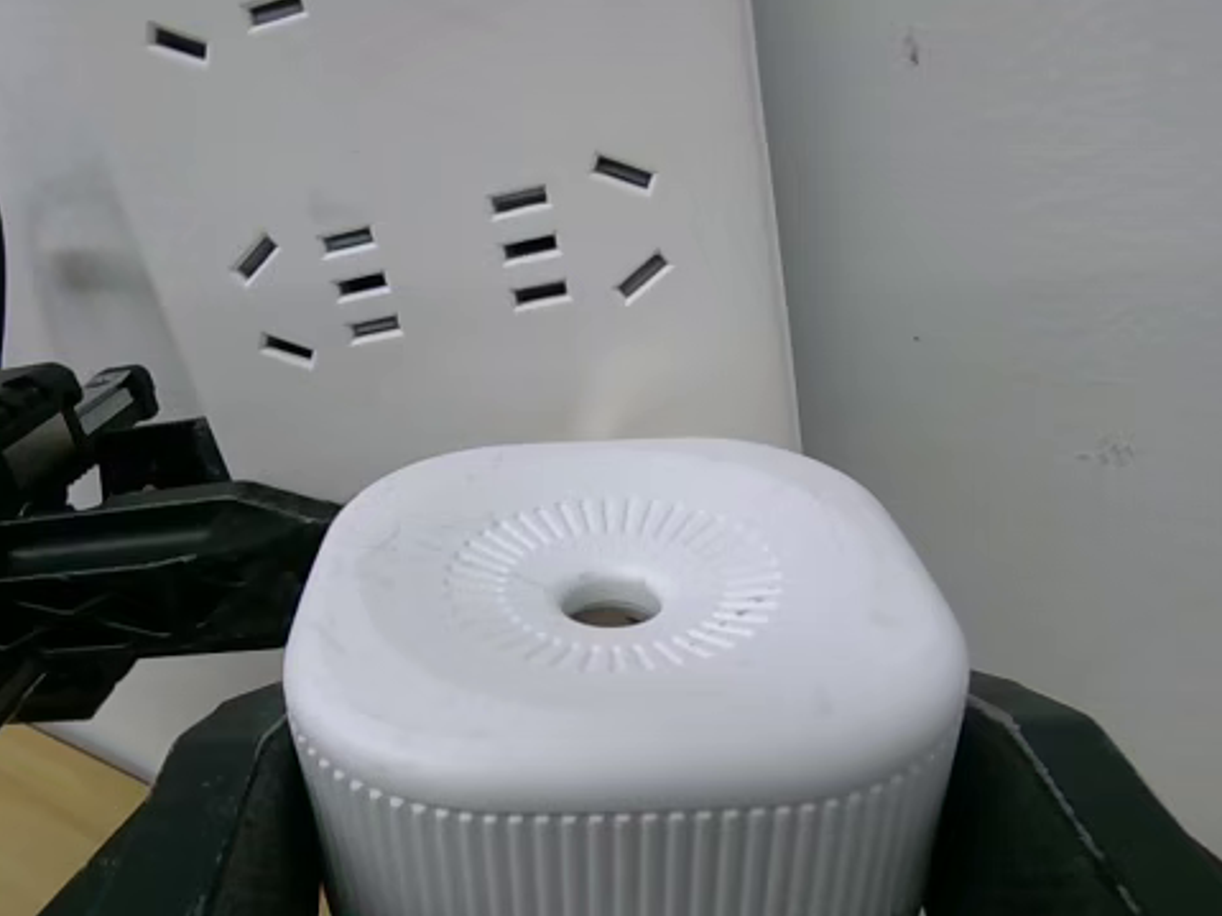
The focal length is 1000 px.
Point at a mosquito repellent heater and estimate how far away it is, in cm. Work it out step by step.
Location: (628, 695)
Edge pixels: (317, 821), (934, 821)
Apparent size = 934 − 317 = 617 px
Actual size ≈ 4.8 cm
Depth = focal length × actual size / apparent size = 1000 × 4.8 / 617 = 7.8 cm
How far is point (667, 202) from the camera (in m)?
0.127
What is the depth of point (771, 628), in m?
0.080
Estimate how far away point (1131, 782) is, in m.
0.071
